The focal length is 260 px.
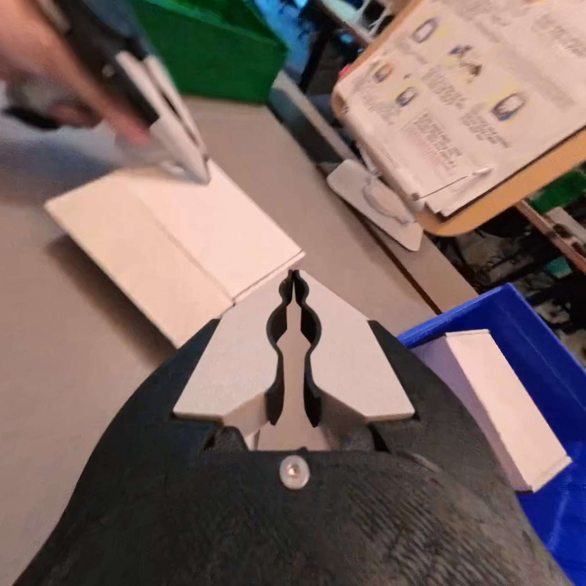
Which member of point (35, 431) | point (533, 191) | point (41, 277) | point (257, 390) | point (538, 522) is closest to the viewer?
point (257, 390)

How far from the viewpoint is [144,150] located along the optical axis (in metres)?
0.23

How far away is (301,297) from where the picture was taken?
0.12 m

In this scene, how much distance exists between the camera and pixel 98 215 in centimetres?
20.0

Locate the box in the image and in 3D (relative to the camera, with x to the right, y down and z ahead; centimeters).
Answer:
(187, 233), at (-9.0, -5.0, 21.8)

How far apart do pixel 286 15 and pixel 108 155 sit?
5.75 m

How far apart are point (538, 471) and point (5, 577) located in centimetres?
39.9

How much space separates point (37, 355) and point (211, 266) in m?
0.13

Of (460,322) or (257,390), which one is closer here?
(257,390)

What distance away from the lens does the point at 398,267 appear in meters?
0.44

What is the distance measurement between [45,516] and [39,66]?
281mm

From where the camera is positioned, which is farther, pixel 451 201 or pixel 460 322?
pixel 460 322

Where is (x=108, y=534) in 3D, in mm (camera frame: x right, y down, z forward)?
(-30, 40, 42)

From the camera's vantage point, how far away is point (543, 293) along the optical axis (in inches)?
59.26

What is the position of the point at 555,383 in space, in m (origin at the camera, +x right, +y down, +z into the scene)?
(0.331, 0.115, 0.321)

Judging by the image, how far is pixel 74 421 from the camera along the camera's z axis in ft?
0.55

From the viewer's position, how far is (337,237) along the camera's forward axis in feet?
1.34

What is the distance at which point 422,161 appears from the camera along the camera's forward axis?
1.190 feet

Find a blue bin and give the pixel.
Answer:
(532, 335)
